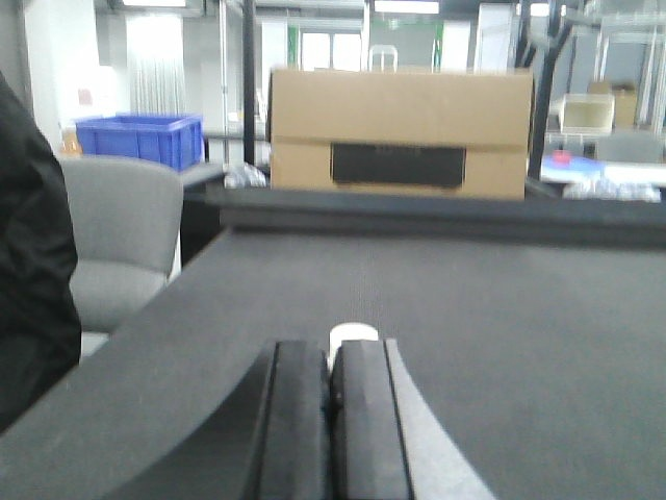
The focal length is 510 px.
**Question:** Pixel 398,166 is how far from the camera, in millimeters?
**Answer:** 958 millimeters.

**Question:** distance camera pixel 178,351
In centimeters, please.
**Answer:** 50.8 centimeters.

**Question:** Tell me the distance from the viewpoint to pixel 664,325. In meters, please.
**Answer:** 0.590 meters.

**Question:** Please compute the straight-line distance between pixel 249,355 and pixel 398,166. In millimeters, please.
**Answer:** 554 millimeters.

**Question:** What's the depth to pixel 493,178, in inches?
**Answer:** 38.1 inches.

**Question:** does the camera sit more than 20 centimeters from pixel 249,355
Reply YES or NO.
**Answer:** YES.

